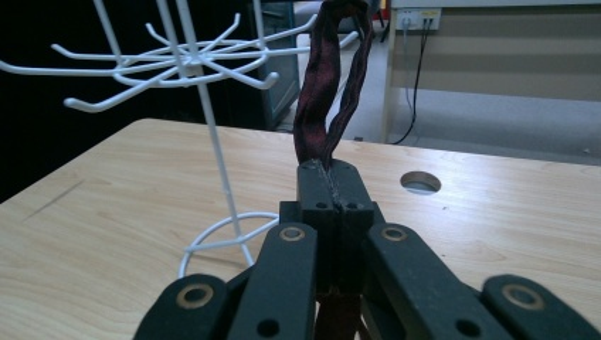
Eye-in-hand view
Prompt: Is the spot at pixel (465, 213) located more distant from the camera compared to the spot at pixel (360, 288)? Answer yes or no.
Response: yes

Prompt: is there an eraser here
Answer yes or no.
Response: no

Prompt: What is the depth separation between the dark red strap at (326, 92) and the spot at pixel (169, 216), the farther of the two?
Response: 10.8 inches

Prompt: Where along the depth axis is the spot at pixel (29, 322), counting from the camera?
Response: 11.1 inches

